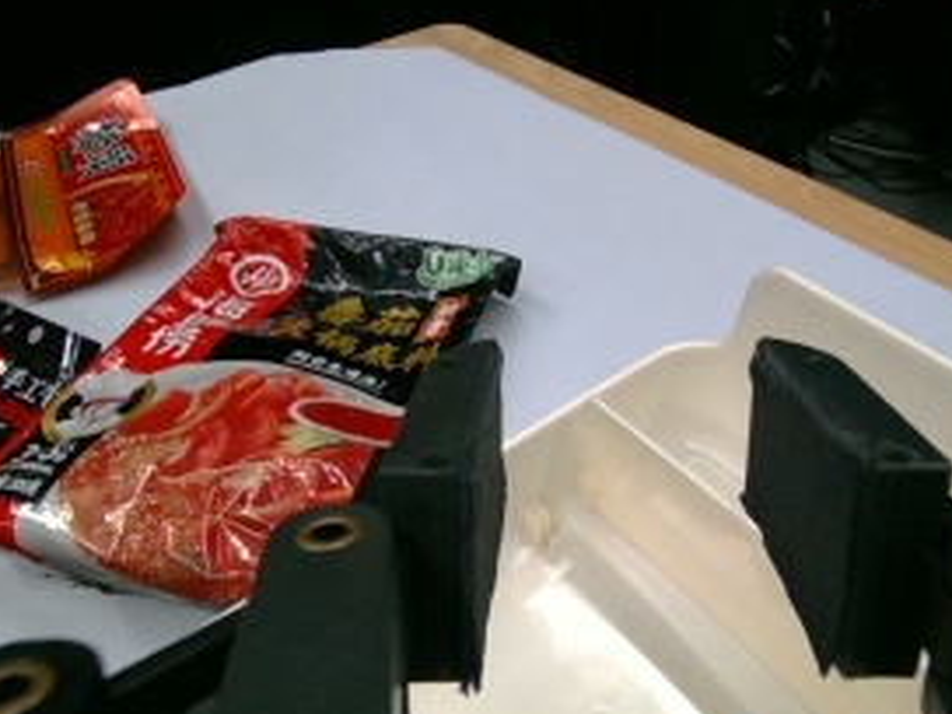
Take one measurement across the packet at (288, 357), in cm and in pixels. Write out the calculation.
Physical size ≈ 19.6 cm
Edge pixels: (73, 573), (407, 239)
Apparent size = √((407 − 73)² + (573 − 239)²) = 472 px
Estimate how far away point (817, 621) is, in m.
0.08
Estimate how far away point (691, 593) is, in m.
0.26
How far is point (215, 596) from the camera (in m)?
0.23
